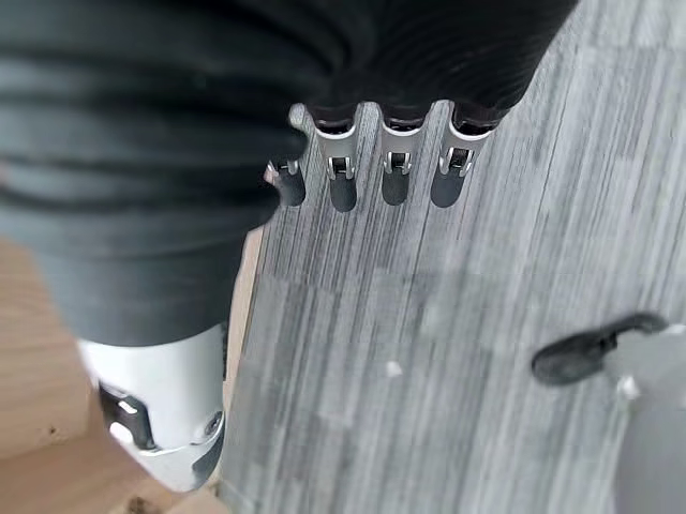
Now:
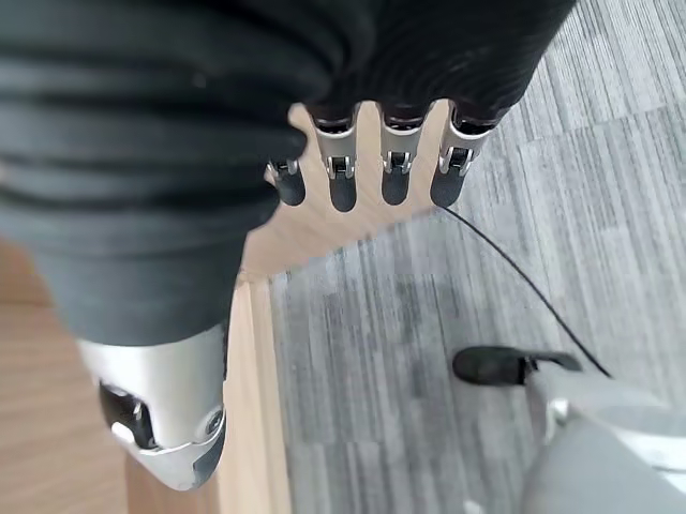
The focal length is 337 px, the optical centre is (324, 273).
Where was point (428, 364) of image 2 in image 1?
[401, 240]
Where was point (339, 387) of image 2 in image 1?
[316, 239]
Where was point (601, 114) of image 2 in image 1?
[670, 41]
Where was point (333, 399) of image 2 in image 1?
[308, 249]
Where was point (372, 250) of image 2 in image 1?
hidden
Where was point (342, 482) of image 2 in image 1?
[293, 317]
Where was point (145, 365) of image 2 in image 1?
on the gripper
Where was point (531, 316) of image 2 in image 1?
[512, 222]
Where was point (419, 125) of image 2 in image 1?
on the gripper
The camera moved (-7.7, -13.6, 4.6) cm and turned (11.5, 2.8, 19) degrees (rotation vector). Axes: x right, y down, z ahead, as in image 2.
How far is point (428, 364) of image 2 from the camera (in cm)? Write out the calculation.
Match in image 1: (401, 240)
Lens distortion: small
With the camera's turn undone = (401, 240) rotated by (-11.5, -2.8, -19) degrees = (380, 286)
Disparity in y = 286 - 364 = -78 px
Pixels from centre = 286 - 273 = 13 px
Depth = (focal length · move down - pixels from centre · move ahead) / disparity = (337 · (-13.6) - 13 · 4.6) / (-78) = (-4583.2 - 59.8) / (-78) = -4643 / (-78) = 59.5 cm
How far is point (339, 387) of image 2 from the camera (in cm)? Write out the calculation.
Match in image 1: (316, 239)
Lens distortion: small
With the camera's turn undone = (316, 239) rotated by (-11.5, -2.8, -19) degrees = (300, 313)
Disparity in y = 313 - 387 = -74 px
Pixels from centre = 313 - 273 = 40 px
Depth = (focal length · move down - pixels from centre · move ahead) / disparity = (337 · (-13.6) - 40 · 4.6) / (-74) = (-4583.2 - 184) / (-74) = -4767.2 / (-74) = 64.4 cm
